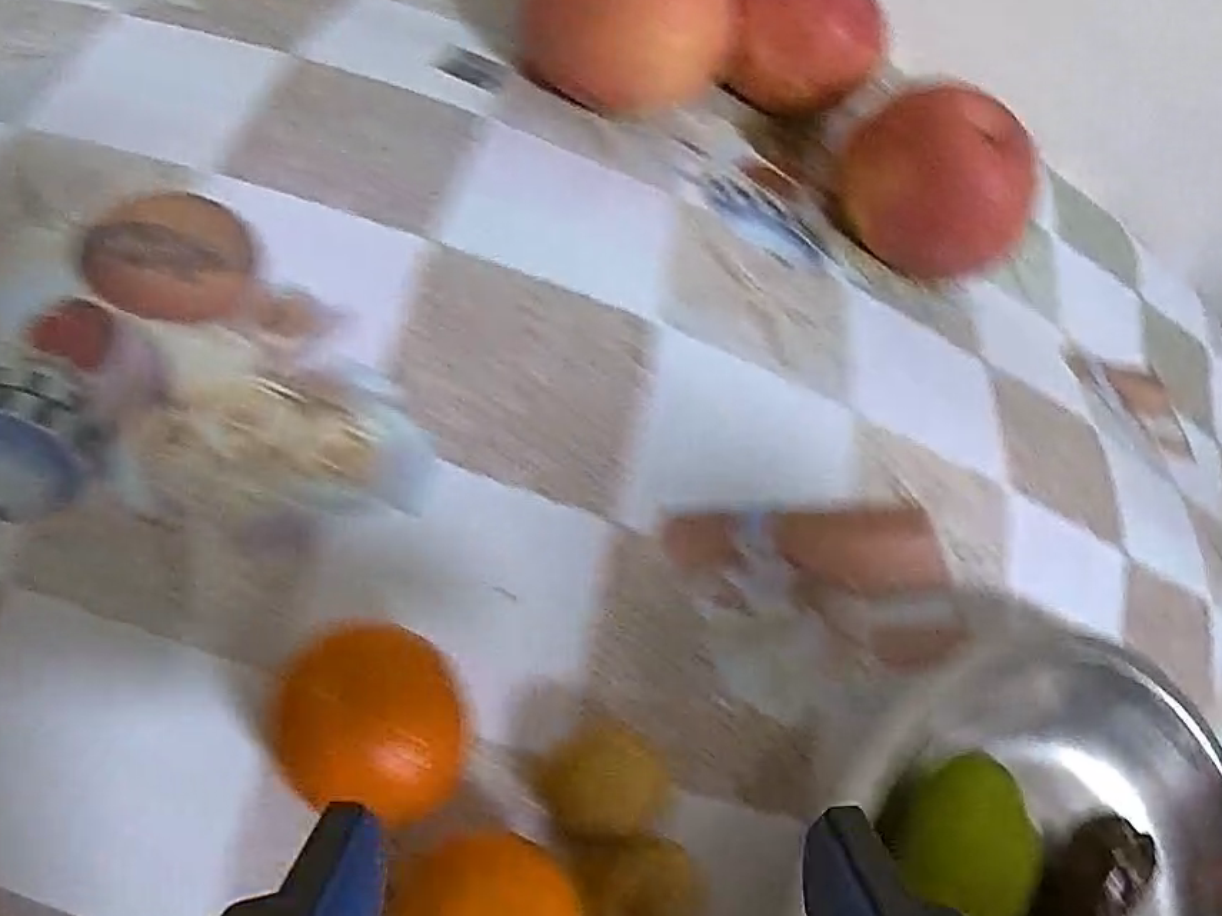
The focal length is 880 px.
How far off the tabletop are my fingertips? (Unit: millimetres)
59 millimeters

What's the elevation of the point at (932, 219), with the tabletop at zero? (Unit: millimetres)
29 millimeters

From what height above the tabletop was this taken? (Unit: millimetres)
184 millimeters

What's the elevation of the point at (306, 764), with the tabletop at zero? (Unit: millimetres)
23 millimeters

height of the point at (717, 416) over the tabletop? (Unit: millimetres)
0 millimeters

